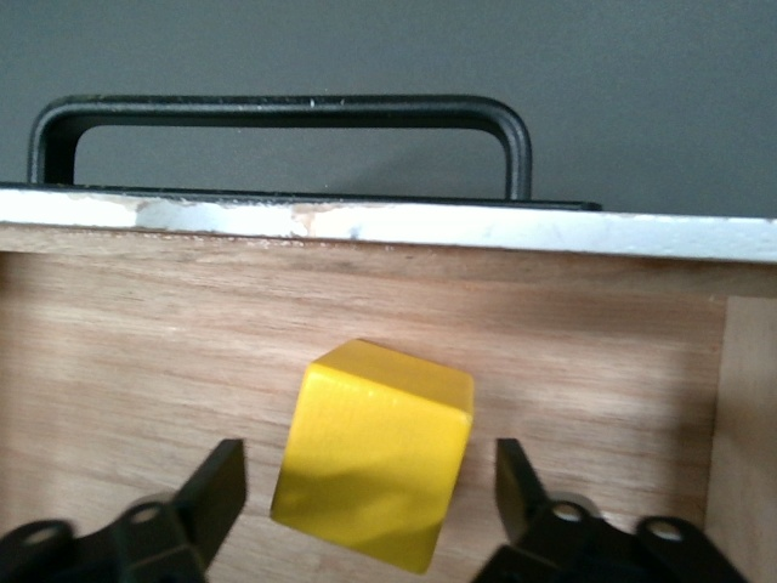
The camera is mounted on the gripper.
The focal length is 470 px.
Input: What distance is the black bar handle from the camera at?
A. 15.4 cm B. 8.0 cm
Output: A
Input: I'd like the distance from the camera to the block.
A. 3.4 cm B. 13.2 cm C. 6.7 cm
Output: B
Input: open gripper how much for the block?
A. 8.9 cm B. 16.2 cm C. 2.7 cm D. 4.9 cm
Output: D
